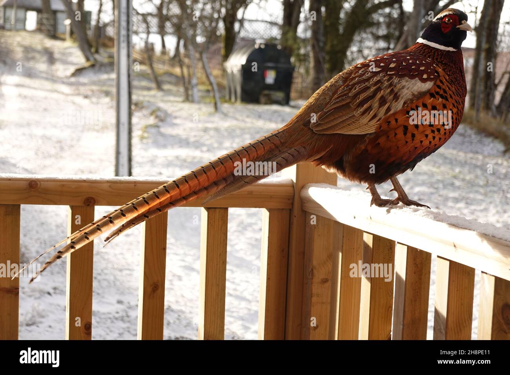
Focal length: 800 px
[request] how wide the male pheasant at 336,130 is? (Unit: centimetres) Number only.
[reply] 20
[request] Depth estimate for the male pheasant at 336,130, please. (Unit: centimetres) Number only.
[reply] 129
